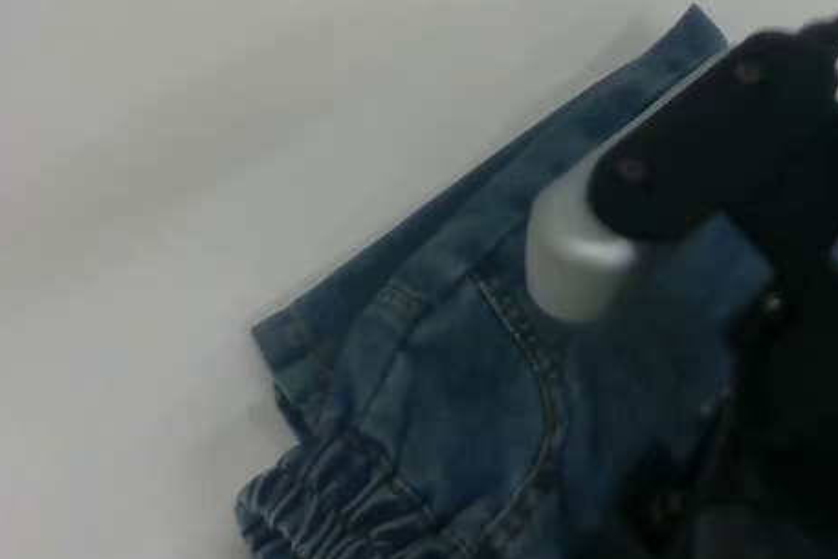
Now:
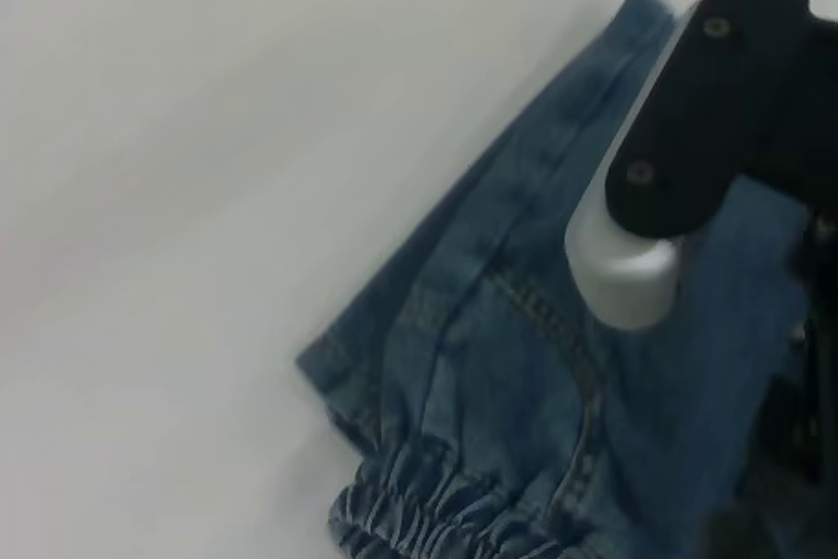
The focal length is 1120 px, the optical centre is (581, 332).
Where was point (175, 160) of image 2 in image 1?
[205, 139]
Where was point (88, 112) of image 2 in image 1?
[115, 81]
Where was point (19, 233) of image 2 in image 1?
[32, 209]
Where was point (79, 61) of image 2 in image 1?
[107, 25]
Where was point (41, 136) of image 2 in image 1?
[61, 104]
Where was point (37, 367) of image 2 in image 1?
[44, 357]
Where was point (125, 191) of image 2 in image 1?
[150, 170]
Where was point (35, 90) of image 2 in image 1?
[58, 54]
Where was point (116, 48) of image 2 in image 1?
[148, 13]
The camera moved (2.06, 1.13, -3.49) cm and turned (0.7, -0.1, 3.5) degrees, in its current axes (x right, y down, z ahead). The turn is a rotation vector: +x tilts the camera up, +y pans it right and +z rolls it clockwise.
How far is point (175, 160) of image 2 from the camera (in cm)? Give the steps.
Match in image 1: (205, 139)
Lens distortion: small
Corrected for the turn = (205, 139) rotated by (-0.7, 0.1, -3.5) degrees = (197, 176)
Parallax in x = 197 - 175 = 22 px
Pixels from centre = 197 - 581 = -384 px
Depth = (focal length * move right - pixels from centre * move ahead) / parallax = (1120 * 2.06 - (-384) * (-3.49)) / 22 = (2307.2 - 1340.16) / 22 = 967.04 / 22 = 44.0 cm
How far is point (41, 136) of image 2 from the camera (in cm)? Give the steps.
Match in image 1: (61, 104)
Lens distortion: small
Corrected for the turn = (61, 104) rotated by (-0.7, 0.1, -3.5) degrees = (52, 150)
Parallax in y = 150 - 136 = 14 px
Pixels from centre = 150 - 332 = -182 px
Depth = (focal length * move down - pixels from centre * move ahead) / parallax = (1120 * 1.13 - (-182) * (-3.49)) / 14 = (1265.6 - 635.18) / 14 = 630.42 / 14 = 45.0 cm
